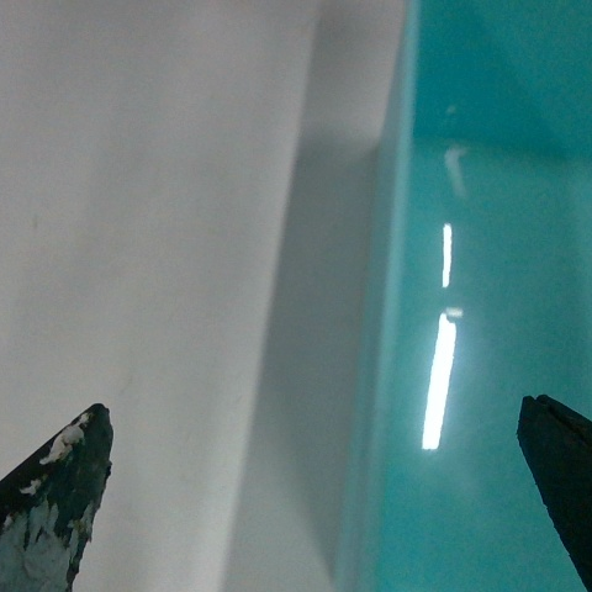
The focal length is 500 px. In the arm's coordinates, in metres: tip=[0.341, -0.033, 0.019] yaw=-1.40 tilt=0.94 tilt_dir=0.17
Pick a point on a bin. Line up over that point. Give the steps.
Bin: at (513, 247)
Spot straight below the gripper: (300, 471)
Error right in the image ≈ 0.101 m
Error up in the image ≈ 0.095 m
Image right, in the arm's axes = (cos(yaw), sin(yaw)) = (cos(-1.40), sin(-1.40)) = (0.170, -0.985)
Image up, in the arm's axes = (-sin(yaw), cos(yaw)) = (0.985, 0.170)
Move = error right × image right + error up × image up = 0.101 × (0.170, -0.985) + 0.095 × (0.985, 0.170) = (0.111, -0.083) m
Goal = tip + move = (0.341, -0.033) + (0.111, -0.083) = (0.452, -0.116) m
Distance to move = √(0.111² + (-0.083)²) = 0.139 m
Already lined up (within 0.02 m)? 0.139 ≥ 0.02, so no
